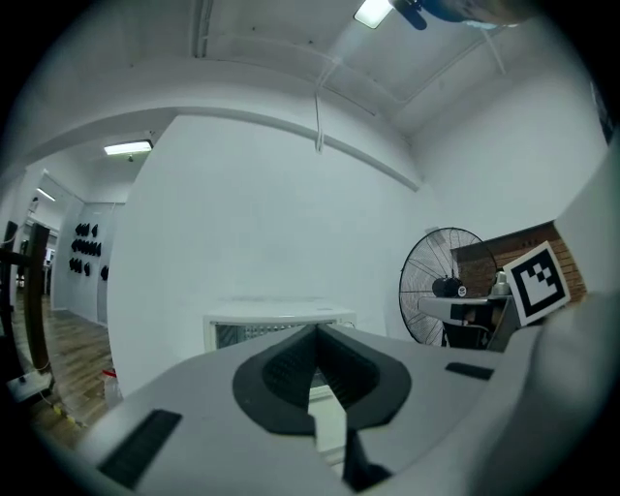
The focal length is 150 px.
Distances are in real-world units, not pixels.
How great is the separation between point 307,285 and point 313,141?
0.979 meters

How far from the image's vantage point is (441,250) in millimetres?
739

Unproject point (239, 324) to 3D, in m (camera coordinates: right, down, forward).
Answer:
(-0.176, 0.178, 0.316)

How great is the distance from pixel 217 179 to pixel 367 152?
1.151 meters

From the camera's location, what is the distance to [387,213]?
1.055m

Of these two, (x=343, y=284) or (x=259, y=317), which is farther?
(x=343, y=284)

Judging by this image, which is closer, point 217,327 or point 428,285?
point 217,327

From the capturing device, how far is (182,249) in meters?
0.493

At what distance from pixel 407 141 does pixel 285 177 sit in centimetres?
210.7

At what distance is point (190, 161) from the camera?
1.834 feet

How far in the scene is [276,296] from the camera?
614mm

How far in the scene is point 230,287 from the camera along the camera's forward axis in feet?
1.791

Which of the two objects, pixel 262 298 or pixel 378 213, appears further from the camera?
pixel 378 213

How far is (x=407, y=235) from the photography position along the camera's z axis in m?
1.114

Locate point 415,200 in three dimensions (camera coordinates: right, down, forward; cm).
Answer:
(111.1, -55.3, 134.4)

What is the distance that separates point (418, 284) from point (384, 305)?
0.253m

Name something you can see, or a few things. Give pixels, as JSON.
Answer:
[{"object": "oven", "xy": [276, 327]}]

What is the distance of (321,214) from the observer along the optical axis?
2.622 ft
